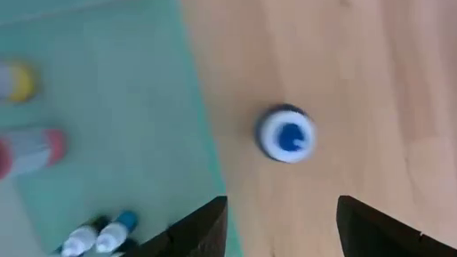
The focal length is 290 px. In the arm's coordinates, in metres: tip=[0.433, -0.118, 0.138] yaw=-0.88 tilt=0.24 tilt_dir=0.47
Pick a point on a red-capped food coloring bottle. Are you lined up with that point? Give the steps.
Red-capped food coloring bottle: pixel (10, 153)
Where the gripper would land: (260, 159)
Error right in the image: about -0.164 m
Error up in the image: about 0.012 m
Image right, in the arm's axes = (cos(yaw), sin(yaw)) = (cos(-0.88), sin(-0.88)) = (0.637, -0.771)
Image up, in the arm's axes = (-sin(yaw), cos(yaw)) = (0.771, 0.637)
Move = error right * image right + error up * image up = -0.164 * (0.637, -0.771) + 0.012 * (0.771, 0.637) = (-0.095, 0.134) m
Target = tip + move = (0.433, -0.118) + (-0.095, 0.134) = (0.338, 0.016) m
Distance to move = sqrt((-0.095)^2 + 0.134^2) = 0.164 m
Lined up (within 0.02 m)? 0.164 >= 0.02, so no
